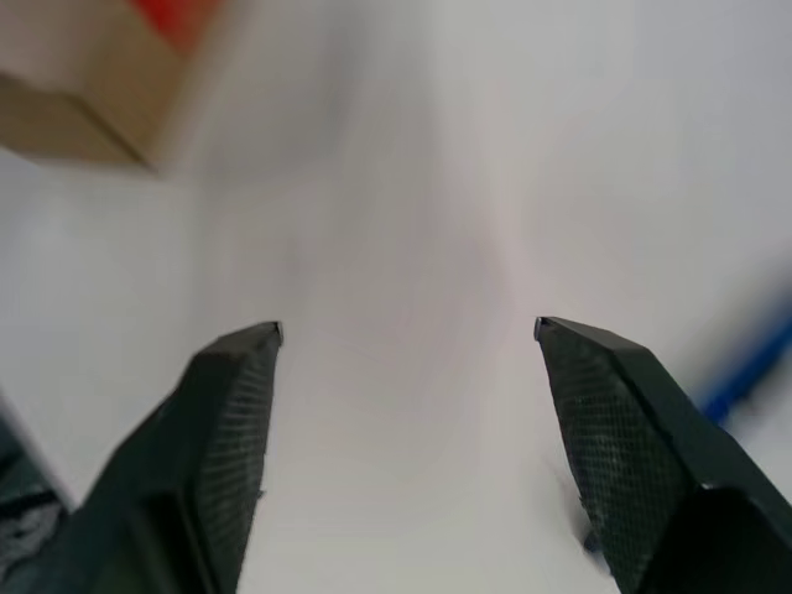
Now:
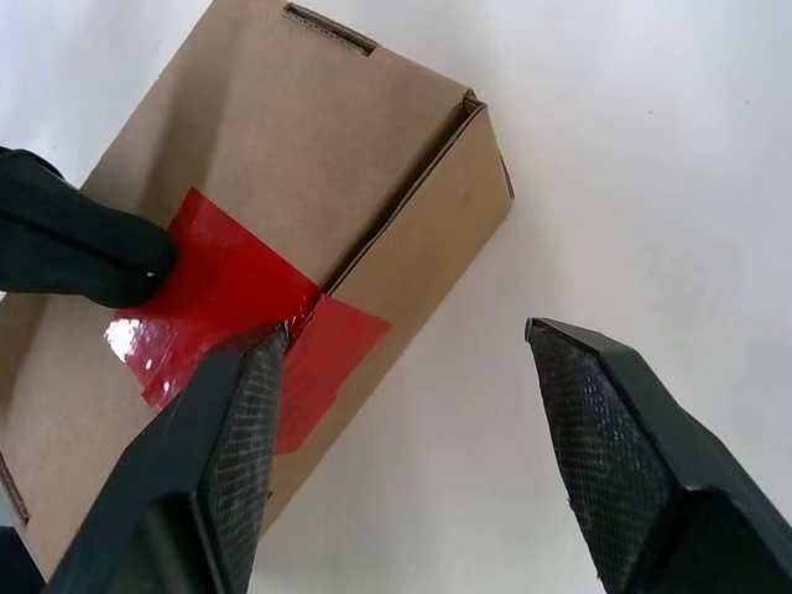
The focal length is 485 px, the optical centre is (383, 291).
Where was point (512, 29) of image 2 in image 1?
out of view
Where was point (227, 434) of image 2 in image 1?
on the gripper
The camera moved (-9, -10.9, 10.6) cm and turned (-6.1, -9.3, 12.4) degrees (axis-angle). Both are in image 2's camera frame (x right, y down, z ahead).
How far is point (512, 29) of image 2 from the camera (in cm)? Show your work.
Match in image 1: out of view, so can't triangulate
Depth by eye ≈ 16.7 cm
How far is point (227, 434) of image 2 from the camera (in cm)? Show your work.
Match in image 1: it moves with the camera, so can't triangulate
Depth by eye ≈ 6.3 cm
